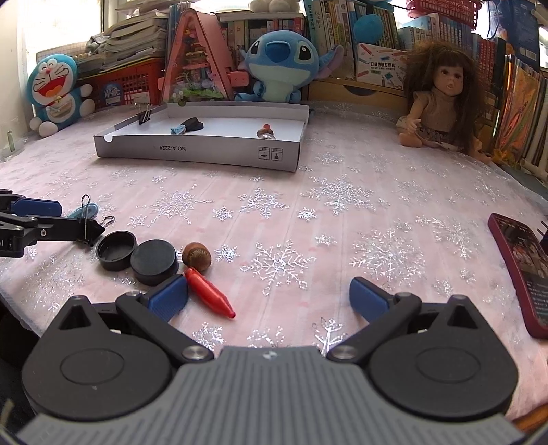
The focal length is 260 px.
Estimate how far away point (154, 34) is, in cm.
47.6
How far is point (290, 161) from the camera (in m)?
0.275
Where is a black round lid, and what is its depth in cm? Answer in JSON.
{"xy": [155, 262], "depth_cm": 15.5}
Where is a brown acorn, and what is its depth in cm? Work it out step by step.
Position in the image: (197, 257)
Edges: (183, 249), (211, 263)
Size in the image = √((211 - 183)² + (263 - 249)²) = 31 px
True size ≈ 2.0 cm
Depth = focal length × true size / size in the image = 260 × 2.0 / 31 = 16.8 cm
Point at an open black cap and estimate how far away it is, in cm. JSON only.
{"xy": [115, 250], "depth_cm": 16.7}
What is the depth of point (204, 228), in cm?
20.1
